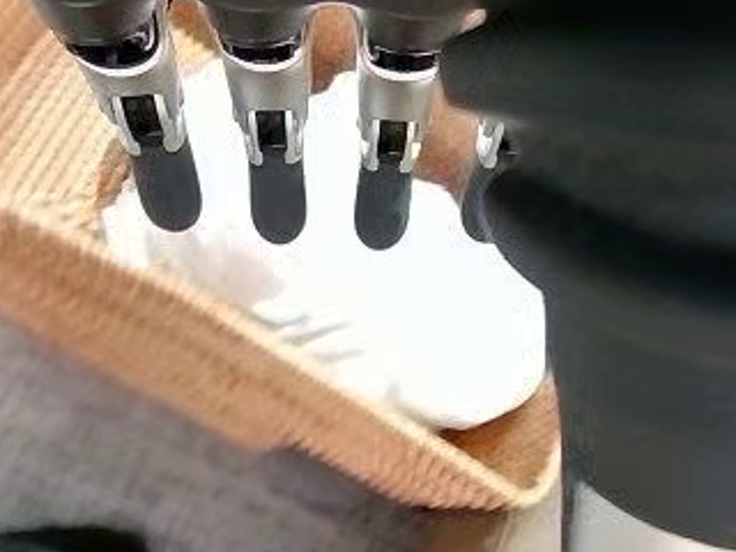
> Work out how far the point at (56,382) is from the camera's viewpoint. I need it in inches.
19.5 in
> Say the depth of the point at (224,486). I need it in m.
0.524 m
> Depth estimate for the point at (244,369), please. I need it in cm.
37.6 cm
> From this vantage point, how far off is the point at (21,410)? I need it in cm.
47.9 cm
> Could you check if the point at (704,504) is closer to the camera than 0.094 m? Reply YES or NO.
YES
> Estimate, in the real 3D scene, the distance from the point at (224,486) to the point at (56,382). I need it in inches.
5.7 in
